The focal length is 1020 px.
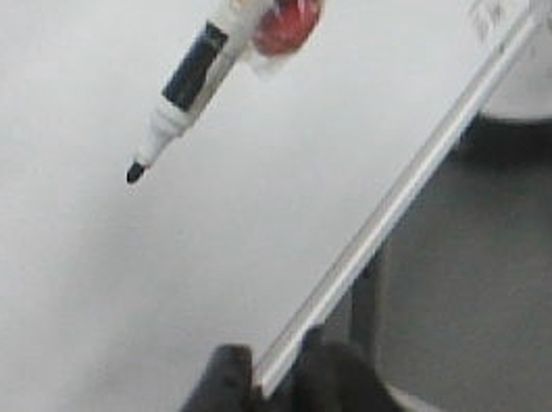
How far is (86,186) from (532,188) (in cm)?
143.6

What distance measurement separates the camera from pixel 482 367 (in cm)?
149.5

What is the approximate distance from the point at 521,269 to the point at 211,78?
1.396 m

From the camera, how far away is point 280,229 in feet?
1.772

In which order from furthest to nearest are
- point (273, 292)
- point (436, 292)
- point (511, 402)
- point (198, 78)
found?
1. point (436, 292)
2. point (511, 402)
3. point (273, 292)
4. point (198, 78)

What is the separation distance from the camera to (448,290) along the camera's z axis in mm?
1612

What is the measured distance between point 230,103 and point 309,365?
1.362ft

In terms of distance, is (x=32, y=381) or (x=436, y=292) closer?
(x=32, y=381)

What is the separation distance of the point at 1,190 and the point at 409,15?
0.313m

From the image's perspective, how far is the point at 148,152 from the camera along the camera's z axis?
333 millimetres

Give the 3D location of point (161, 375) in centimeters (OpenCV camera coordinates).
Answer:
(-5.3, 7.9, 47.7)

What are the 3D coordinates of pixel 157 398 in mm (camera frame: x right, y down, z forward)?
(-55, 89, 475)

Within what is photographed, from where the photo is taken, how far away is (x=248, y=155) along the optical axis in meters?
0.527

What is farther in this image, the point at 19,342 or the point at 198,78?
the point at 19,342

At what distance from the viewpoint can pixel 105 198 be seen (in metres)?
0.462

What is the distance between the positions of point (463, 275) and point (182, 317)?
119.9 centimetres

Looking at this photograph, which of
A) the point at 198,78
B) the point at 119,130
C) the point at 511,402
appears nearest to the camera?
the point at 198,78

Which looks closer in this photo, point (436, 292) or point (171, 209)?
point (171, 209)

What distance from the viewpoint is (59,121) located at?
0.448 metres

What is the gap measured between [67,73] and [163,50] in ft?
0.187

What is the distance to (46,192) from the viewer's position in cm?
44.1

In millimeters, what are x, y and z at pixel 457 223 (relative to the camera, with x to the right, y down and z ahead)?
(307, 30, 1724)

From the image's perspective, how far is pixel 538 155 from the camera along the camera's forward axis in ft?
6.076
